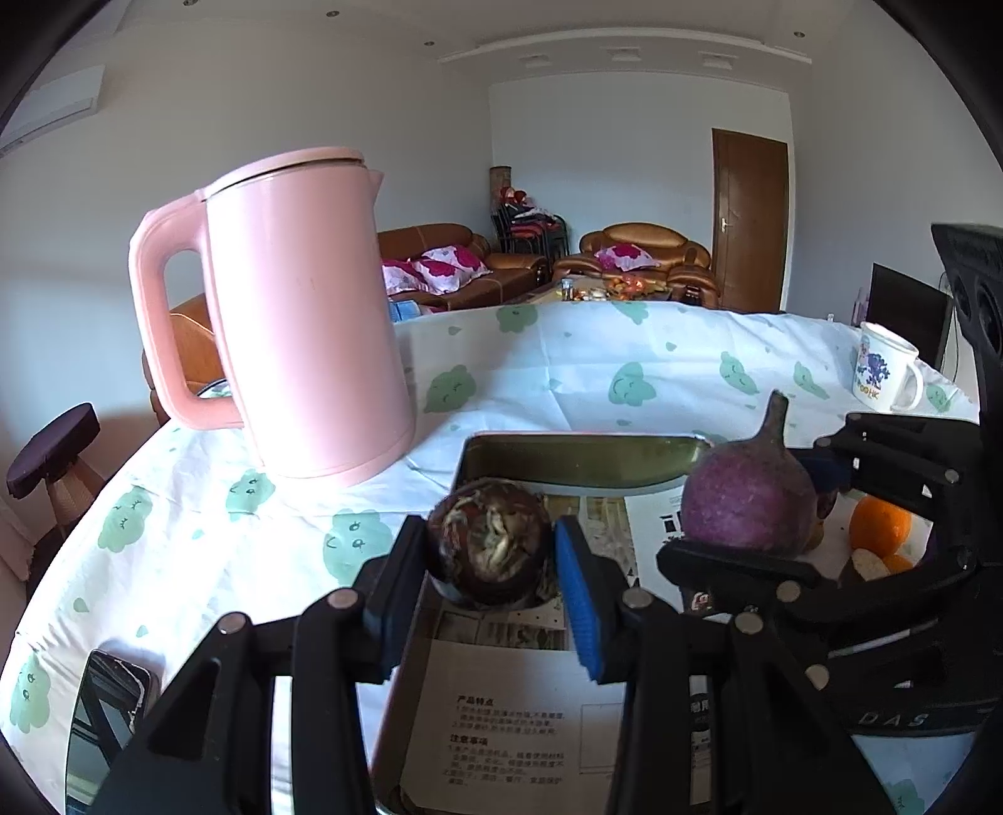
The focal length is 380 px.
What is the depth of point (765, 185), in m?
2.647
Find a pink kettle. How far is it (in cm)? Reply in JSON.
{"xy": [283, 233], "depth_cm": 17.7}
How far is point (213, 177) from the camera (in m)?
1.442
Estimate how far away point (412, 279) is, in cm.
226.1
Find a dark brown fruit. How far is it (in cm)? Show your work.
Location: (489, 530)
Edges: (429, 550), (553, 540)
Span in the image = √((553 - 429)² + (550 - 540)²) = 124 px
Actual span ≈ 3.7 cm
Depth = focal length · actual span / span in the image = 380 · 3.7 / 124 = 11.3 cm
